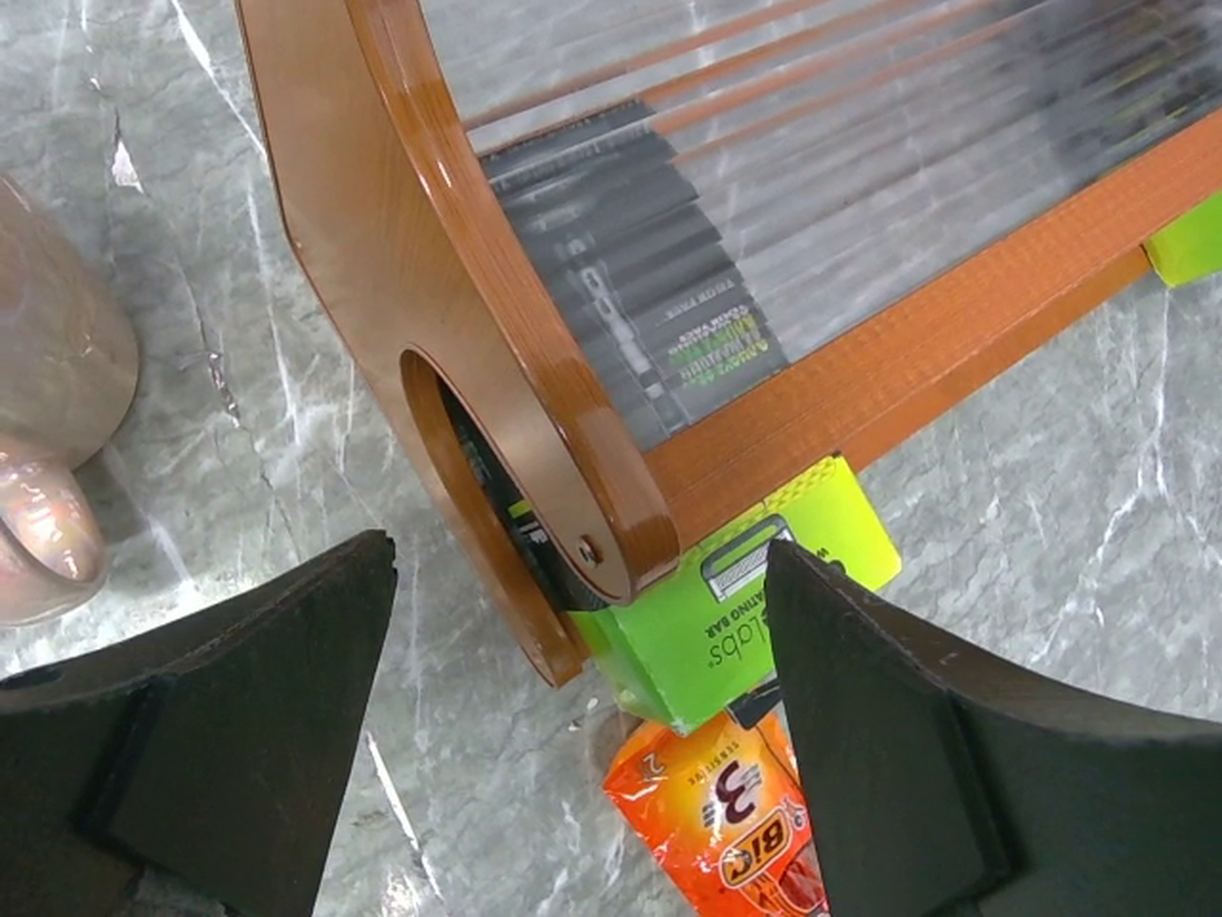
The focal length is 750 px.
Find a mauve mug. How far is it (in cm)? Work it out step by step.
Position in the image: (69, 363)
Edges: (68, 245), (68, 608)
Size in the image = 608 − 245 = 363 px
Real size ≈ 9.8 cm
Distance from the camera = focal length × real size / size in the image = 750 × 9.8 / 363 = 20.2 cm
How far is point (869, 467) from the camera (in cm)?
34.7
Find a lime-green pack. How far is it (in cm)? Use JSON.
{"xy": [680, 650], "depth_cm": 22.3}
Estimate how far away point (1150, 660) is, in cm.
38.6
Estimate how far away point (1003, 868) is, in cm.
6.4
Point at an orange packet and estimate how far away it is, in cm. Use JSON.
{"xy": [711, 797], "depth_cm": 27.9}
